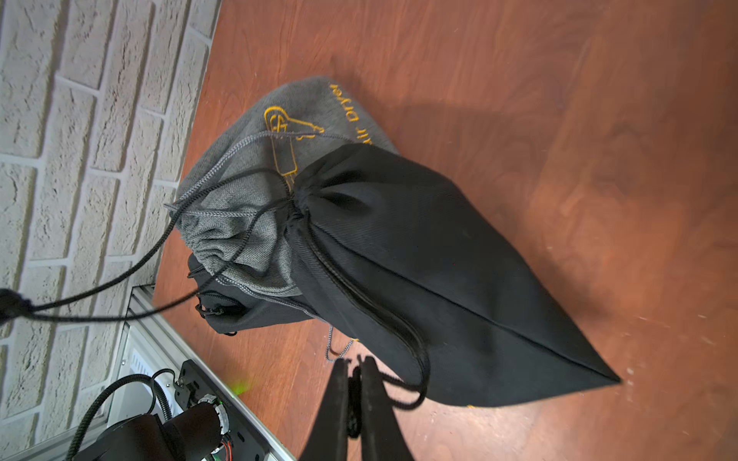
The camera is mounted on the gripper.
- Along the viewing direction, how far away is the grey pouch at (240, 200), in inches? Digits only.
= 7.5
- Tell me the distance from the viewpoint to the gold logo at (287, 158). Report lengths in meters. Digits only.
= 0.215
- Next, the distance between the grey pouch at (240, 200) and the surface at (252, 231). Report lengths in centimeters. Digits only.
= 2.3
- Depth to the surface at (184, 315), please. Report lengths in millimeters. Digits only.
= 428
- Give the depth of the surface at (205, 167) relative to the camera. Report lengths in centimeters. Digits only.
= 20.4
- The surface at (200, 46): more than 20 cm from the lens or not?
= yep
